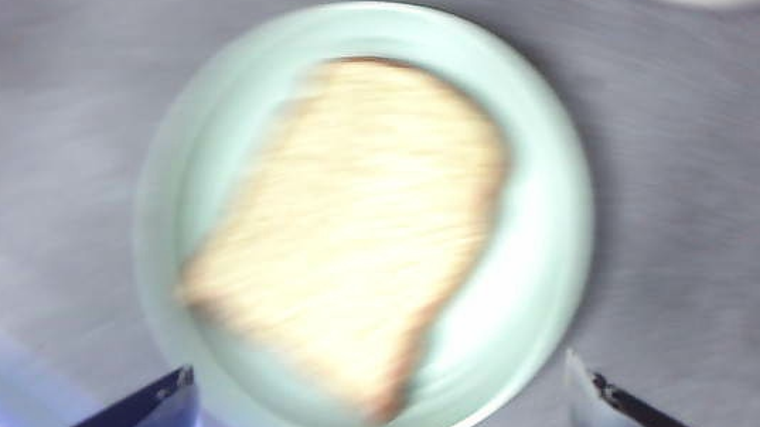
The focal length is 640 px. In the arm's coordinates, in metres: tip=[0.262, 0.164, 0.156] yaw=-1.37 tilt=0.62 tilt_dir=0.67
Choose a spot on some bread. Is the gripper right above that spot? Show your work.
Bread: pixel (354, 226)
Where the gripper would land: (485, 378)
Error right in the image: about -0.054 m
Error up in the image: about 0.065 m
Image right, in the arm's axes = (cos(yaw), sin(yaw)) = (cos(-1.37), sin(-1.37)) = (0.199, -0.980)
Image up, in the arm's axes = (-sin(yaw), cos(yaw)) = (0.980, 0.199)
Move = error right * image right + error up * image up = -0.054 * (0.199, -0.980) + 0.065 * (0.980, 0.199) = (0.053, 0.066) m
Goal = tip + move = (0.262, 0.164) + (0.053, 0.066) = (0.315, 0.230) m
Distance to move = sqrt(0.053^2 + 0.066^2) = 0.085 m
Lined up (within 0.02 m)? 0.085 >= 0.02, so no
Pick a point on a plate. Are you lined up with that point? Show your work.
Plate: pixel (505, 321)
Where the gripper would land: (485, 378)
Error right in the image: about 0.008 m
Error up in the image: about 0.024 m
Image right, in the arm's axes = (cos(yaw), sin(yaw)) = (cos(-1.37), sin(-1.37)) = (0.199, -0.980)
Image up, in the arm's axes = (-sin(yaw), cos(yaw)) = (0.980, 0.199)
Move = error right * image right + error up * image up = 0.008 * (0.199, -0.980) + 0.024 * (0.980, 0.199) = (0.025, -0.003) m
Goal = tip + move = (0.262, 0.164) + (0.025, -0.003) = (0.287, 0.161) m
Distance to move = sqrt(0.025^2 + (-0.003)^2) = 0.025 m
Lined up (within 0.02 m)? 0.025 >= 0.02, so no
